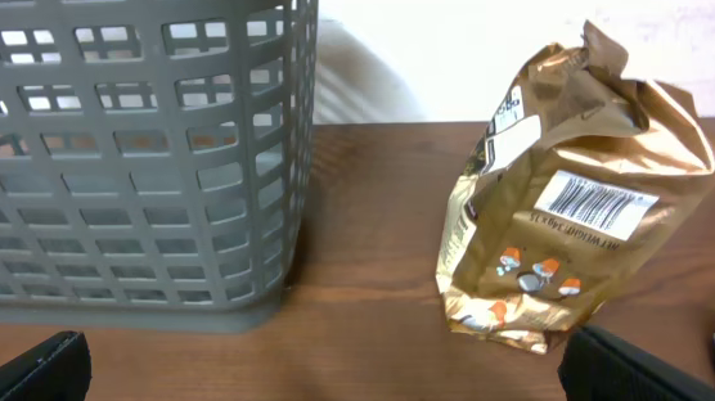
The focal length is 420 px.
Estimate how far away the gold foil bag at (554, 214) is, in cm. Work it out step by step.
True size ≈ 18.5 cm
Opposite edges: (469, 333), (651, 81)
Size in pixels = √((651 - 469)² + (333 - 81)²) = 311 px
Depth = focal length × true size / size in pixels = 420 × 18.5 / 311 = 25.0 cm
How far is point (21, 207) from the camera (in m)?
0.22
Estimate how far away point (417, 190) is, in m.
0.46
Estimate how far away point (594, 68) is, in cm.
24.6
